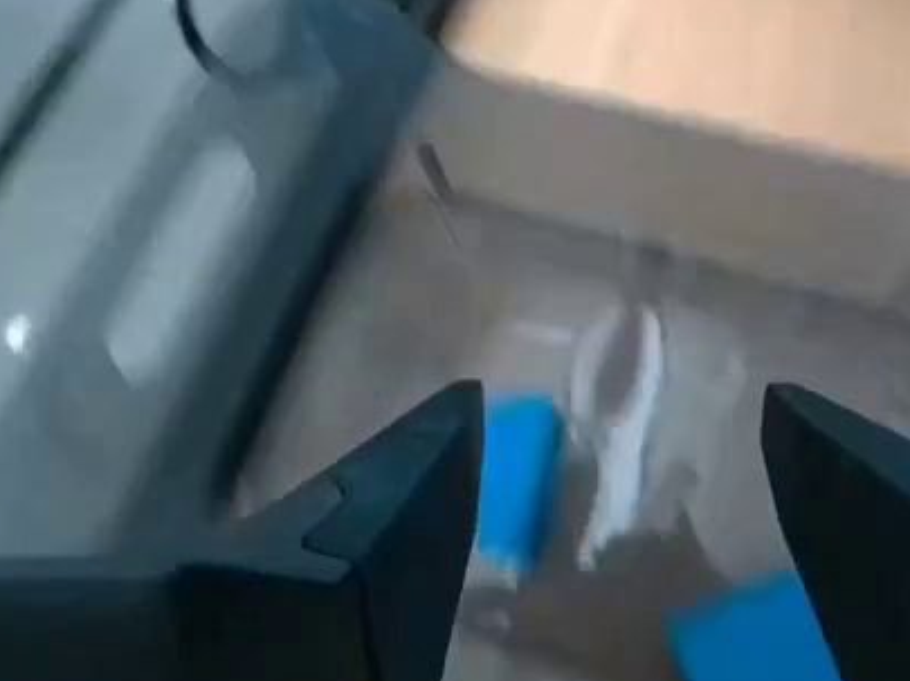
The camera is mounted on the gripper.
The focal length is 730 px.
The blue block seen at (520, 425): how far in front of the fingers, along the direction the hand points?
Around 6.7 centimetres forward.

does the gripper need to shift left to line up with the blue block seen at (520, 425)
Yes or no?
Yes

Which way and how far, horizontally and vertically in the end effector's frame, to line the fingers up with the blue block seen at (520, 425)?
Move 2.0 centimetres left and 3.8 centimetres down.

